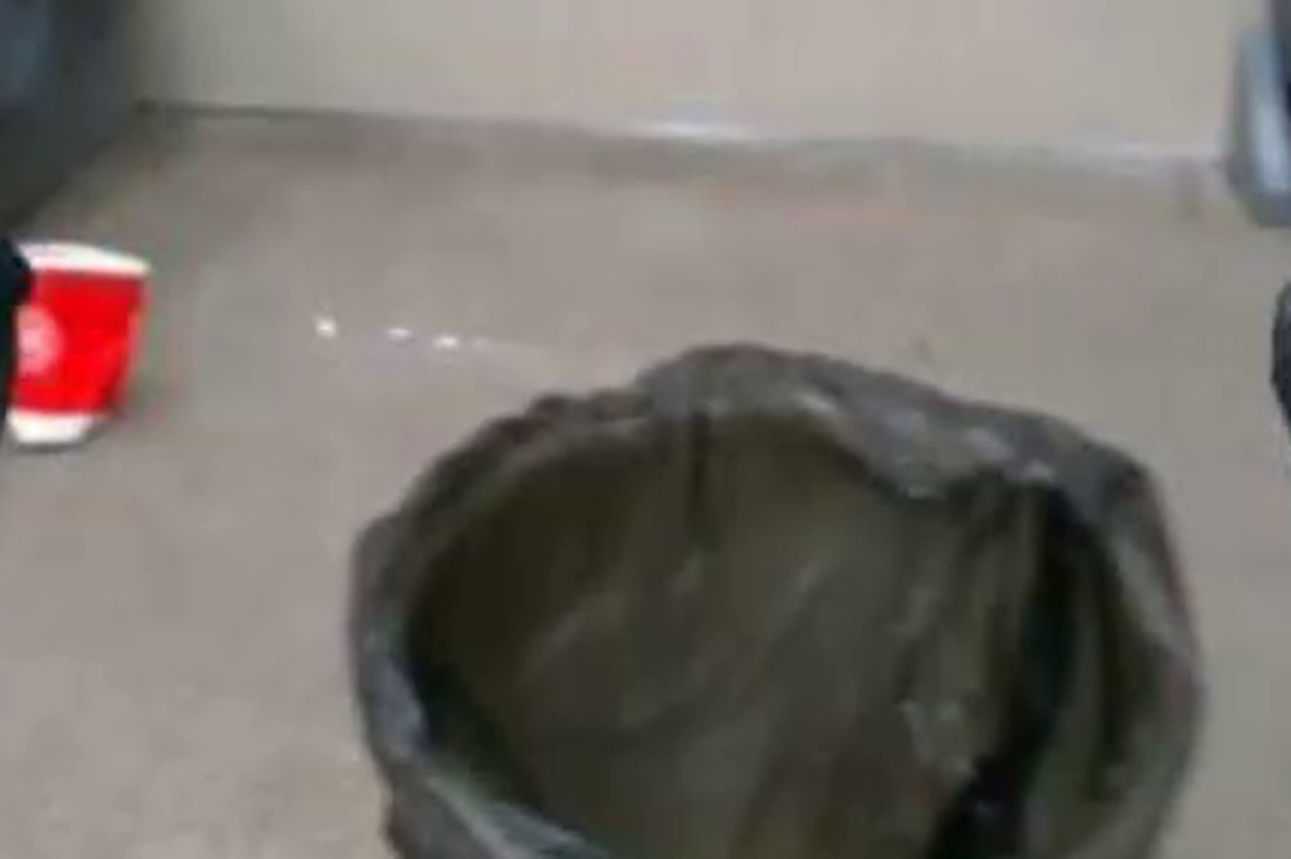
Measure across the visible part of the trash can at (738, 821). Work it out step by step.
Real size ≈ 19.4 cm
Edge pixels: (388, 821), (1165, 821)
Size in the image = 1165 − 388 = 777 px
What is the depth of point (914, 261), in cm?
131.4
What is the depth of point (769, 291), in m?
1.283
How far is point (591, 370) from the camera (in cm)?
118.7
